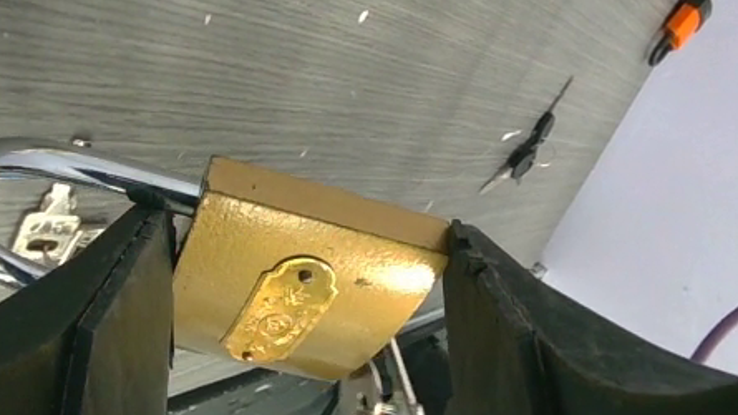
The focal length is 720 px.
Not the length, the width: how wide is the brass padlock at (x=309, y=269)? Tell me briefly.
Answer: roughly 49 millimetres
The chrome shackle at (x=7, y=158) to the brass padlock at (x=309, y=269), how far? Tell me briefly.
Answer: It's about 64 millimetres.
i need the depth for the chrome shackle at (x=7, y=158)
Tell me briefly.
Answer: Close to 142 millimetres.
